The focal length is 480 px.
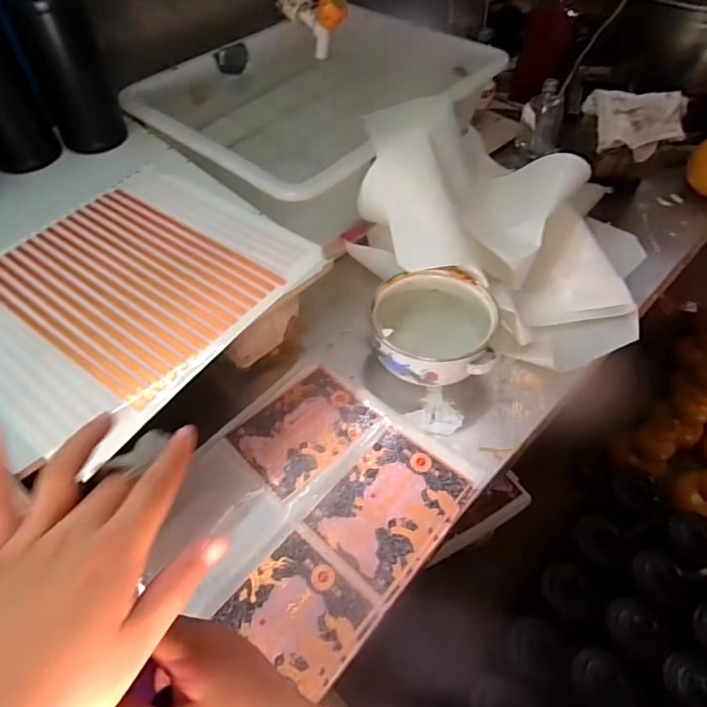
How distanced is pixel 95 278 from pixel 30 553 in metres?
0.29

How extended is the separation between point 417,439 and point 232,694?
0.936ft

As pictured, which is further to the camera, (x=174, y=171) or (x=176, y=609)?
(x=174, y=171)

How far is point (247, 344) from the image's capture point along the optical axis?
514 millimetres

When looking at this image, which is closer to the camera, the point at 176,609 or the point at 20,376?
the point at 176,609

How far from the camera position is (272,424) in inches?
19.99

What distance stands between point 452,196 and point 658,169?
0.40 meters

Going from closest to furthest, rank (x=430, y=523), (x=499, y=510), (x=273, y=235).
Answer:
(x=430, y=523)
(x=273, y=235)
(x=499, y=510)

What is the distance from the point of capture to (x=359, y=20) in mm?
806

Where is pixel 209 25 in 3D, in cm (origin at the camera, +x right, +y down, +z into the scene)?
(-25.0, -56.7, 79.1)

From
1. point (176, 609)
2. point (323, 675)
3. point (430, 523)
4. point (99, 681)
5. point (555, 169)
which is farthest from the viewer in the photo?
point (555, 169)

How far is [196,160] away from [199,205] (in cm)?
8.4

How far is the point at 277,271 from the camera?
461mm

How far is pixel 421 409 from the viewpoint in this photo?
524 mm

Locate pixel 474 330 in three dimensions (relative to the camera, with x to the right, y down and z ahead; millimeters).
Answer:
(133, -26, 547)

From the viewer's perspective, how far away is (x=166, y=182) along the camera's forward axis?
1.786 ft

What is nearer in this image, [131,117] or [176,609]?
[176,609]

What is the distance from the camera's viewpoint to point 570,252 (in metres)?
0.63

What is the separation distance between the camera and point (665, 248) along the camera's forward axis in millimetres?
672

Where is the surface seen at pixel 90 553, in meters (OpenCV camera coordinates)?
(-0.133, 0.101, 0.235)

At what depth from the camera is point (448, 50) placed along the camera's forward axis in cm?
76.2

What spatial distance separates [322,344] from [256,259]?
150 mm

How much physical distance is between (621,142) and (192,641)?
74.3 centimetres
